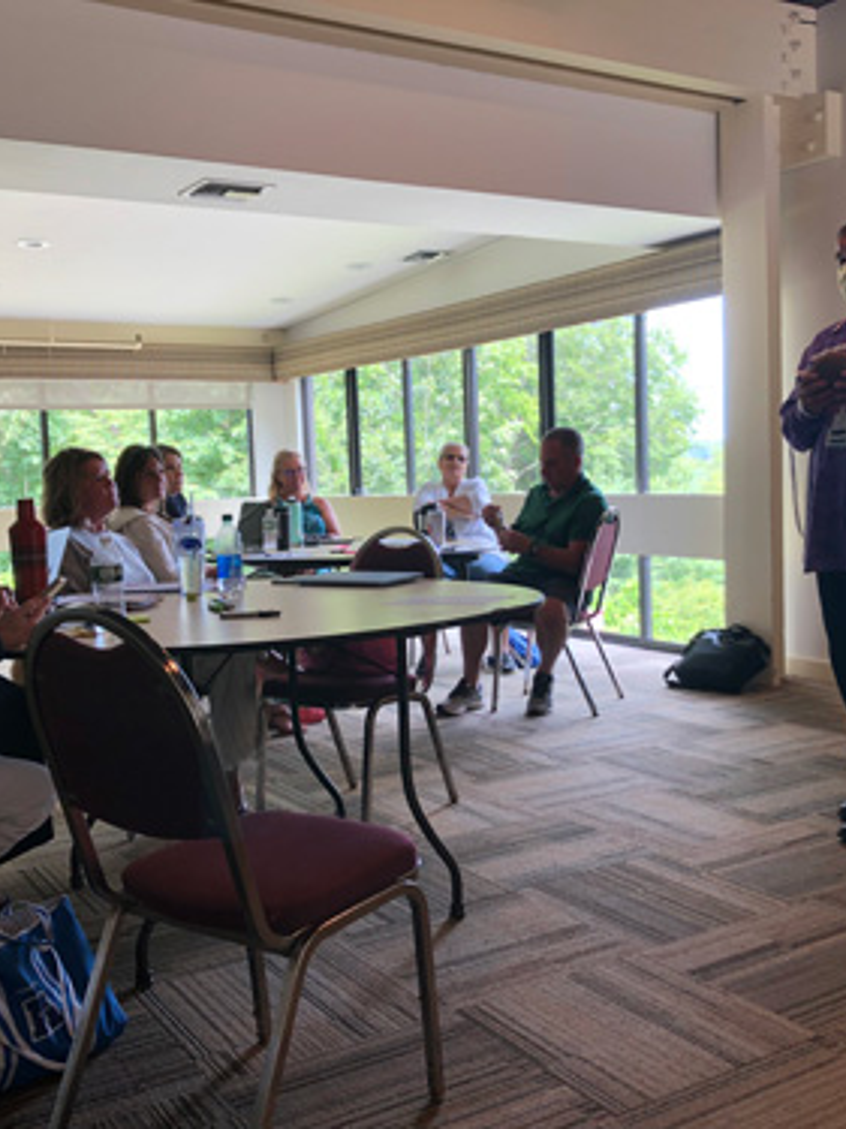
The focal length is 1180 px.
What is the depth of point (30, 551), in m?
2.46
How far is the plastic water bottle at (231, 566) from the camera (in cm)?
300.6
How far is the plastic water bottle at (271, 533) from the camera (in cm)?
553.7
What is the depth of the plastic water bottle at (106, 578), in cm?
262.7
